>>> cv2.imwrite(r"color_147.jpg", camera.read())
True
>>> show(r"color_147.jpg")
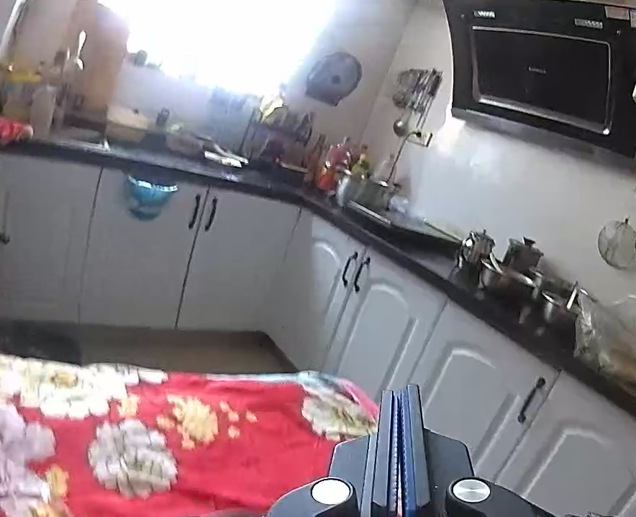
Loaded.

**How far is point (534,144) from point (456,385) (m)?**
About 1.1 m

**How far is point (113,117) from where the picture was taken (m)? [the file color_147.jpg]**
About 1.6 m

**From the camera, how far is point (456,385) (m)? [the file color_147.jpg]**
About 1.1 m

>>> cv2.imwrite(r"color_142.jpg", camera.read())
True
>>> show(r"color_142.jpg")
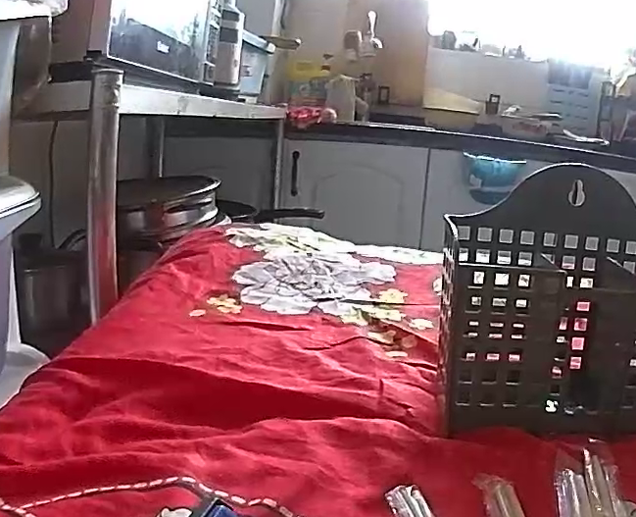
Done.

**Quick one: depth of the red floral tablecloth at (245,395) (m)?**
About 0.4 m

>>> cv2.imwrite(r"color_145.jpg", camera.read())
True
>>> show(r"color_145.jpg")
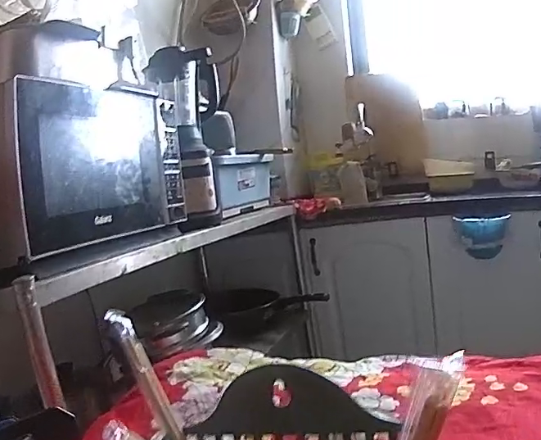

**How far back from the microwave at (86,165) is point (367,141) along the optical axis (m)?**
About 1.1 m

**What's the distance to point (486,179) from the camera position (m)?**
About 1.9 m

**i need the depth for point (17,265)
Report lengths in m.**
About 0.6 m

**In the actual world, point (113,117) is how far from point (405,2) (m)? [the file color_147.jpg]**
About 1.7 m

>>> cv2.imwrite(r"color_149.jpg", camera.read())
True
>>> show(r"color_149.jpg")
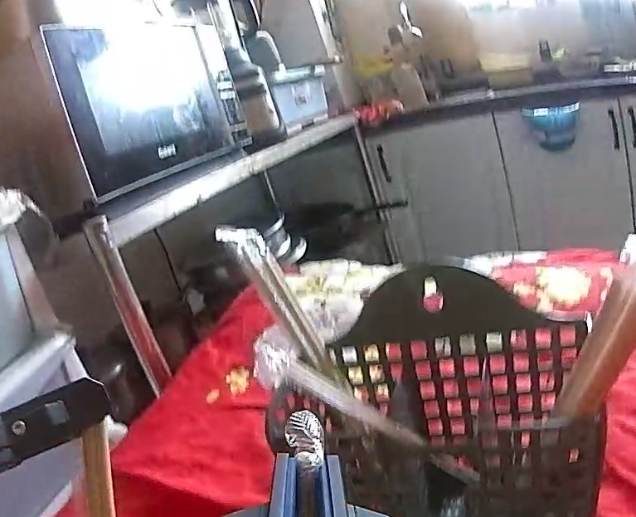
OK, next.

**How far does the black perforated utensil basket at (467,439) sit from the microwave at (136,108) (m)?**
About 0.7 m

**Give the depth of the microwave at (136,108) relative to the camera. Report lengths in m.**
About 0.7 m

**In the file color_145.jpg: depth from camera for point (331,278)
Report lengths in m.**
About 1.7 m

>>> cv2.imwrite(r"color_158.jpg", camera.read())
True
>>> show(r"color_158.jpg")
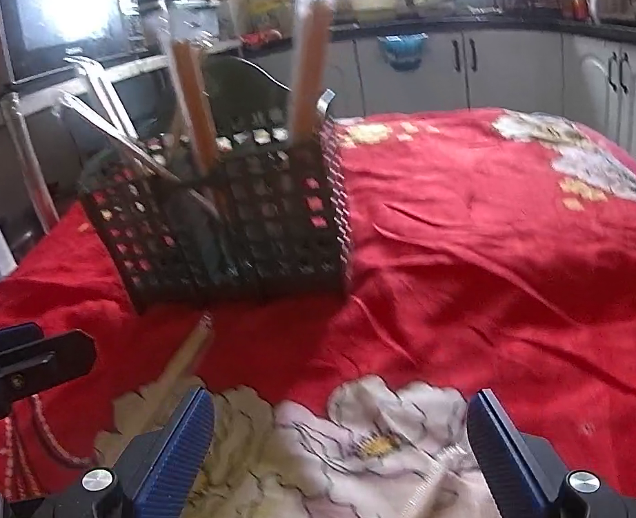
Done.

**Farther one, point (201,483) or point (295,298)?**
Point (295,298)

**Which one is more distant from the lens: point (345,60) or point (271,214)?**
Point (345,60)

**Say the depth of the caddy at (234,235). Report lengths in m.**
About 0.3 m

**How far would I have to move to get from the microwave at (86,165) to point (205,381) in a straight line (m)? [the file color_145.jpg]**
About 0.4 m

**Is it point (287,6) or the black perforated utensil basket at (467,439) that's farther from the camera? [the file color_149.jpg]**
Point (287,6)

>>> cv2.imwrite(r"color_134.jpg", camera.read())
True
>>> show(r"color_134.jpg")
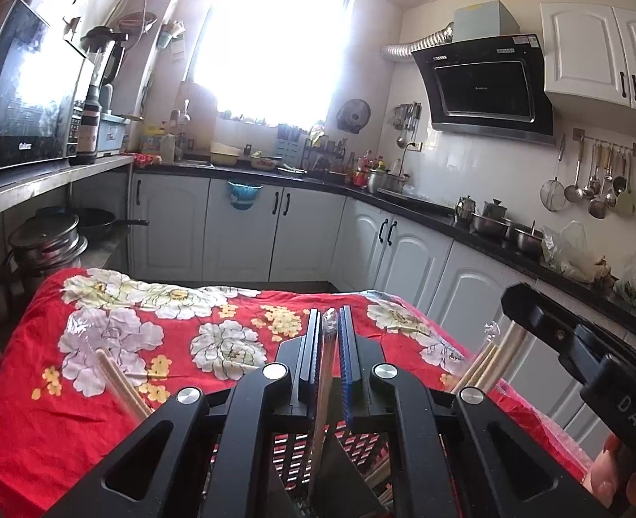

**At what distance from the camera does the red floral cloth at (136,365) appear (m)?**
About 0.3 m

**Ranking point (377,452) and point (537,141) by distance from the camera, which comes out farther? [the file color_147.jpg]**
Point (537,141)

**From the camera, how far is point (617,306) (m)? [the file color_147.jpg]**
About 0.9 m

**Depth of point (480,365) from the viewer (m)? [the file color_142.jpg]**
About 0.3 m

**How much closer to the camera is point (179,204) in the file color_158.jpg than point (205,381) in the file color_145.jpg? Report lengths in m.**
0.4 m

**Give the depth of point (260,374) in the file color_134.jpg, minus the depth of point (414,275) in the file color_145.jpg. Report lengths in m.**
-1.5 m

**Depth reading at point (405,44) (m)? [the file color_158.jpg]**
About 1.4 m

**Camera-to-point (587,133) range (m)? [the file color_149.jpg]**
About 1.4 m

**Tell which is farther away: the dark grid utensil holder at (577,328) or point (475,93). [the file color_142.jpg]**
Point (475,93)

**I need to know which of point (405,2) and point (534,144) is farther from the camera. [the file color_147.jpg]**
Point (405,2)

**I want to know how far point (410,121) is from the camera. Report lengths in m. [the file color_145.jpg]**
About 2.1 m

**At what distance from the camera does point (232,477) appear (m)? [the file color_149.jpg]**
About 0.4 m

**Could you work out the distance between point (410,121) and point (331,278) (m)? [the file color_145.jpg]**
About 0.8 m

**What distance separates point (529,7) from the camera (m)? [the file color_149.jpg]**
About 1.8 m

